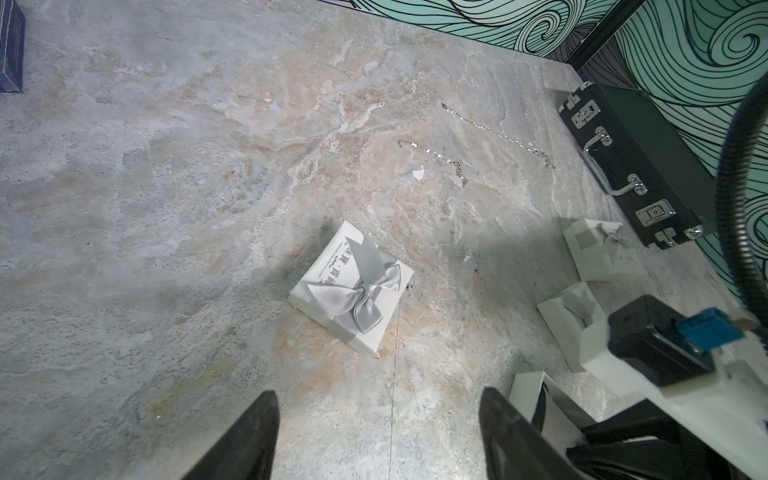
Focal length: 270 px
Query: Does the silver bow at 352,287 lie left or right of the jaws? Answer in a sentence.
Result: Horizontally, the silver bow at 352,287 is offset from the gripper to the left.
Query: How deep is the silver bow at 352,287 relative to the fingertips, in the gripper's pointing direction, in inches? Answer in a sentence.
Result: The approach-axis offset between the TCP and the silver bow at 352,287 is 4.3 inches.
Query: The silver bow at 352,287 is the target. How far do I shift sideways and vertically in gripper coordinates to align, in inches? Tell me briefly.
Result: Move 0.8 inches left and 1.3 inches down.
